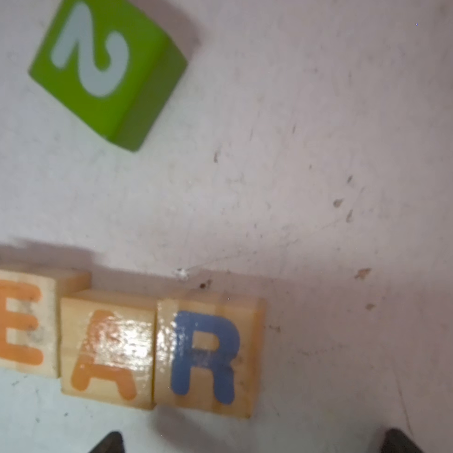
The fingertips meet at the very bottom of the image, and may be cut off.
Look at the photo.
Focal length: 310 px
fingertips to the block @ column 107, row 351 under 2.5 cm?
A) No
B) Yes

A

